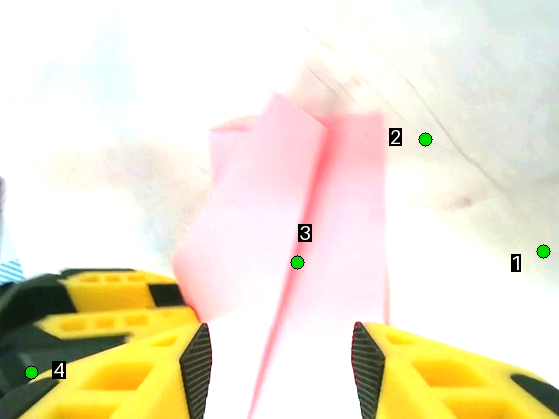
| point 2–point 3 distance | 0.078 m |
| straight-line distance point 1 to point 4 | 0.174 m |
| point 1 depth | 0.097 m |
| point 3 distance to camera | 0.160 m |
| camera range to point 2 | 0.110 m |
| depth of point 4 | 0.123 m |
